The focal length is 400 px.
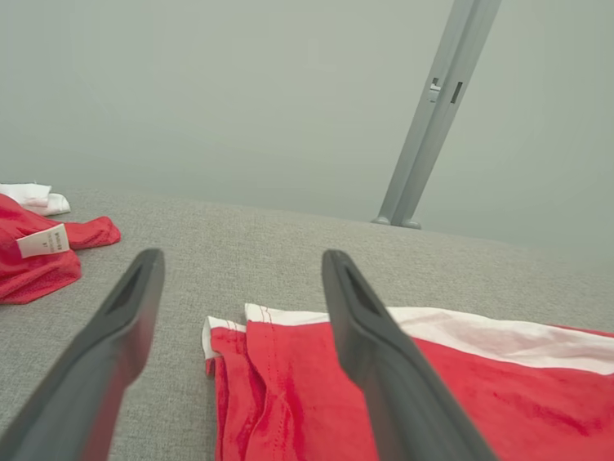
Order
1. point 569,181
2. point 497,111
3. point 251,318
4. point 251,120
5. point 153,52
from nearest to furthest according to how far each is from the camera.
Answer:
point 251,318 → point 153,52 → point 251,120 → point 497,111 → point 569,181

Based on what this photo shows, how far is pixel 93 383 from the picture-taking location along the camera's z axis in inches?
2.48

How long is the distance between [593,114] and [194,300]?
81.4 centimetres

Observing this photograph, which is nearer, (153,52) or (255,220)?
(255,220)

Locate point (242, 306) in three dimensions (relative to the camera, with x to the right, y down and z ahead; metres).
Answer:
(-0.046, 0.054, 0.285)

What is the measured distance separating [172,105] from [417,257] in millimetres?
474

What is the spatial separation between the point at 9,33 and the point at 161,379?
65.1 cm

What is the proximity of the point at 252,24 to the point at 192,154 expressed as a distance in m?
0.23

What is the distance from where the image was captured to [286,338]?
9.55 inches

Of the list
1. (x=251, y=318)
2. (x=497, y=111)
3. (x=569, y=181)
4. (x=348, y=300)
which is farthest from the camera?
(x=569, y=181)

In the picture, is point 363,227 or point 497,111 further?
point 497,111

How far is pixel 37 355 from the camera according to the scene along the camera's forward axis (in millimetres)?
205

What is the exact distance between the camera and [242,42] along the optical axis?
629 mm

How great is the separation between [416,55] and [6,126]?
0.70m

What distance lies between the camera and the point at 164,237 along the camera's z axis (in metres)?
0.34

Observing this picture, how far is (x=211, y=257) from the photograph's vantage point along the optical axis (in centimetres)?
33.0

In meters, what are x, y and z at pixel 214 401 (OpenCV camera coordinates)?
(-0.050, 0.094, 0.213)

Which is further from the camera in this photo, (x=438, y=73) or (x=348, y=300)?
(x=438, y=73)

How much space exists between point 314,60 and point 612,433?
1.934ft

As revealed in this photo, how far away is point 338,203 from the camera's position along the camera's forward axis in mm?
796

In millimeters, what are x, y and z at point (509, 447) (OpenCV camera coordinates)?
(101, 109, 217)

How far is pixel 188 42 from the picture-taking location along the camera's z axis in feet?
2.02

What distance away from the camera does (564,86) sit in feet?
2.49
